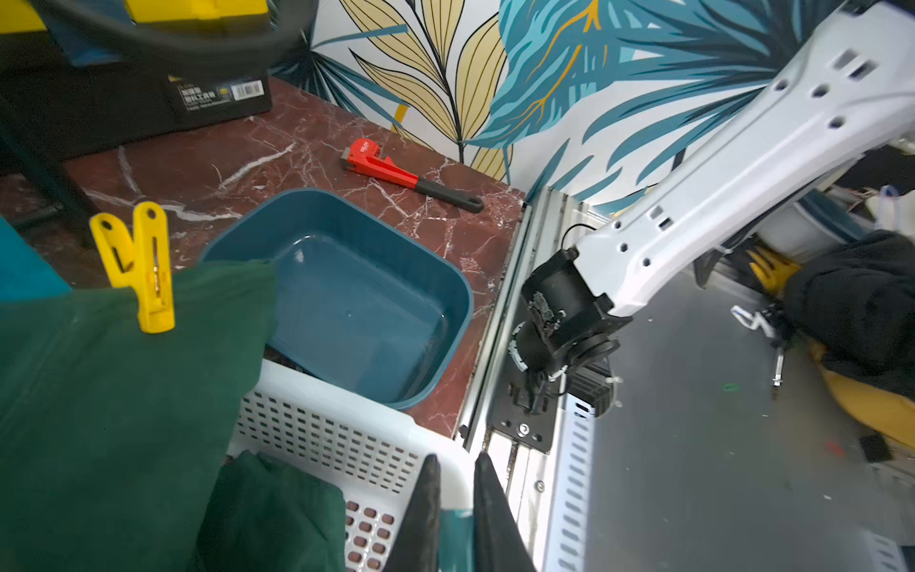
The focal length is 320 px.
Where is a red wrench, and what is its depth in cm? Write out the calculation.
Location: (391, 168)
Edges: (348, 150), (481, 199)
Apparent size = √((481 − 348)² + (199 − 150)²) = 142 px
Real size ≈ 21.1 cm
Distance = focal length × real size / apparent size = 320 × 21.1 / 142 = 47.5 cm
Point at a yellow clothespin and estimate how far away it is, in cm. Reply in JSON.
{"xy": [140, 267], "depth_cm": 14.3}
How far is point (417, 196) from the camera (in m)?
0.494
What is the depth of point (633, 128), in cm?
47.4
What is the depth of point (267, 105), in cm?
50.1
